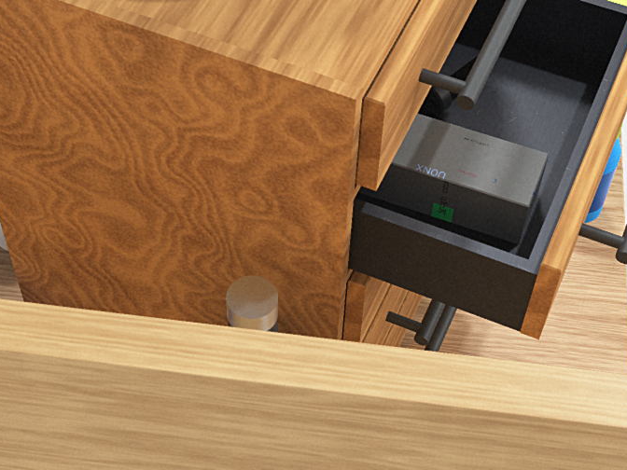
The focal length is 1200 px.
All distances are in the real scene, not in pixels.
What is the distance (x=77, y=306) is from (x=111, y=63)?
0.965 feet

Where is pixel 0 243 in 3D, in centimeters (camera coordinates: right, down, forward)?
(-27.3, 0.8, 104.3)

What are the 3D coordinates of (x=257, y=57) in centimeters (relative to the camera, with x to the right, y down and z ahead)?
(-2.9, -9.2, 62.4)

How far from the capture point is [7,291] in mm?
1047

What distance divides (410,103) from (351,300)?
0.498ft

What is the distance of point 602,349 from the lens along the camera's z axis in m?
1.028

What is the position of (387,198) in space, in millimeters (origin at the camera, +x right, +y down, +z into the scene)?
(48, -24, 777)

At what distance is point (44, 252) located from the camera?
2.855 feet

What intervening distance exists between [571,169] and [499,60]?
0.528 feet

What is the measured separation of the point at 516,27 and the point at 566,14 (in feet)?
0.134

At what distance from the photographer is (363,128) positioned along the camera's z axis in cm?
64.3

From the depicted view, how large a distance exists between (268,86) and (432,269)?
0.163 meters

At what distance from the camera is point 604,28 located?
0.826 m

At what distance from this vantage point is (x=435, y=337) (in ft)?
3.181

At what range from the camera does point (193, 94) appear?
0.660 metres

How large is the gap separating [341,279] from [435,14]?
17.2 centimetres

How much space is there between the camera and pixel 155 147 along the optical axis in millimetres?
713

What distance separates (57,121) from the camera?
0.735 meters
